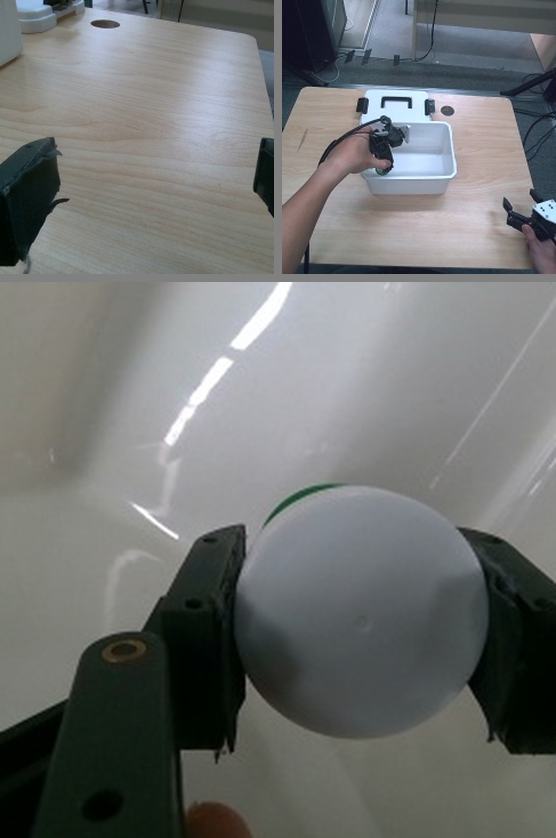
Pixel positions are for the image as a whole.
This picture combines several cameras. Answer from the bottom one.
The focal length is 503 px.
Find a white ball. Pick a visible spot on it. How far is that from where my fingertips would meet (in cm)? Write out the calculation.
Where the fingertips would meet: at (341, 589), depth ≈ 11.2 cm
White ball: at (360, 614), depth ≈ 8.7 cm
Ahead = object depth − fingertip depth = 8.7 − 11.2 = -2.5 cm
Right of the fingertips ≈ 0.1 cm
Down from the fingertips ≈ 0.3 cm
Distance = √(ahead² + right² + down²) = √((-2.5)² + 0.1² + 0.3²) = 2.5 cm
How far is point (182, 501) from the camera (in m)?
0.175
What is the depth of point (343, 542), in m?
0.086
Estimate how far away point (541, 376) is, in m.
0.157
